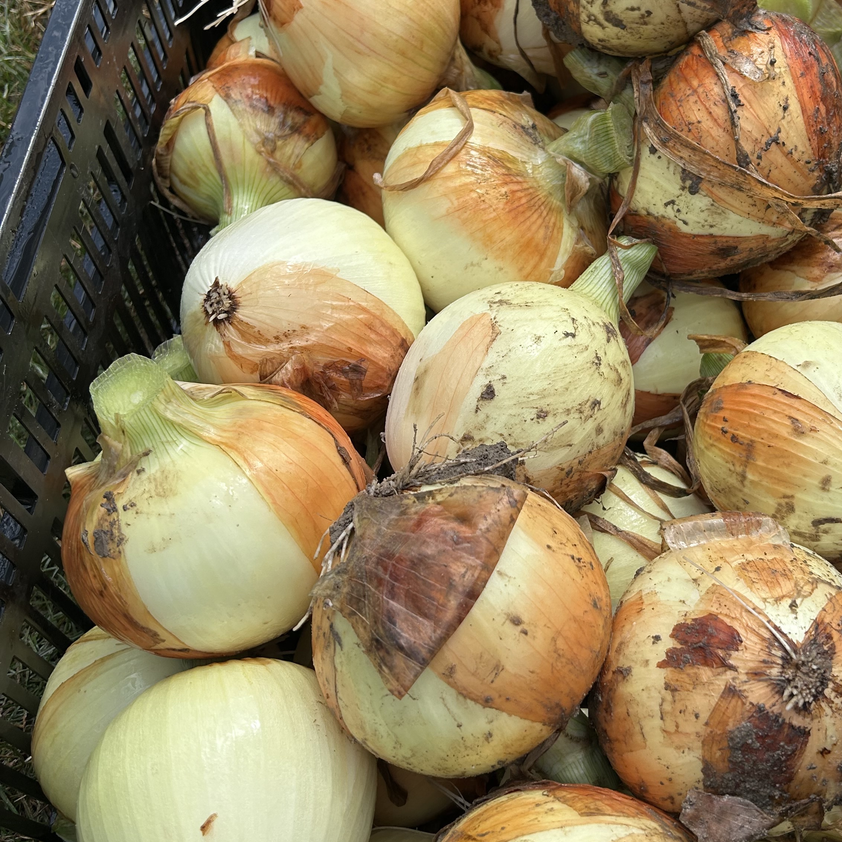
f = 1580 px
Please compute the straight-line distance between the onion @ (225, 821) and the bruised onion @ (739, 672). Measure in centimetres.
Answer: ~16.1 cm
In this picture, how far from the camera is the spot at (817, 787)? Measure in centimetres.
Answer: ~48.8 cm
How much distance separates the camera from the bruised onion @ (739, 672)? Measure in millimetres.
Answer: ~483 mm
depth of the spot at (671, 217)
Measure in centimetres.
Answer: ~60.8 cm
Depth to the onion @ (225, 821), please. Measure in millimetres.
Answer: ~475 mm
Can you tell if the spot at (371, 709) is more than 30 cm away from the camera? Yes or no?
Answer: Yes
